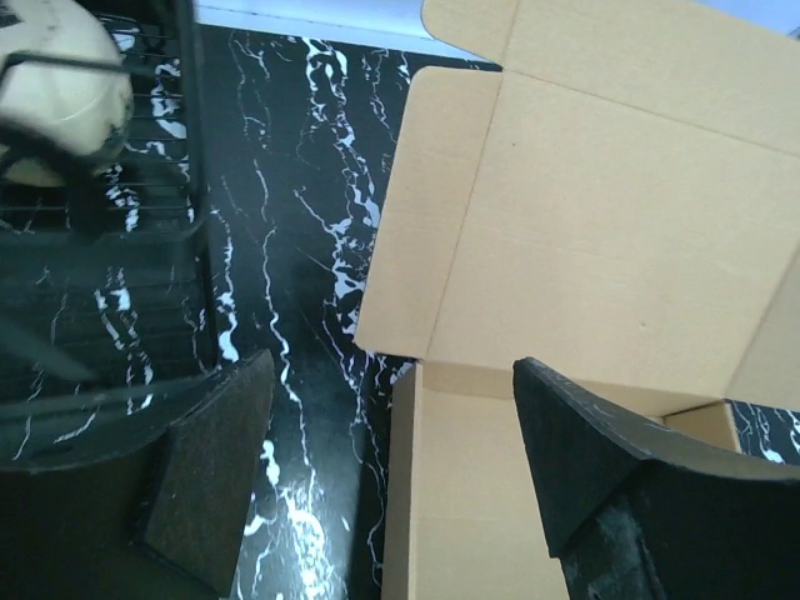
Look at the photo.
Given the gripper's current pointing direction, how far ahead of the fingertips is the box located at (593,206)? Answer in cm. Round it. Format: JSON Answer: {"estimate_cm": 15}
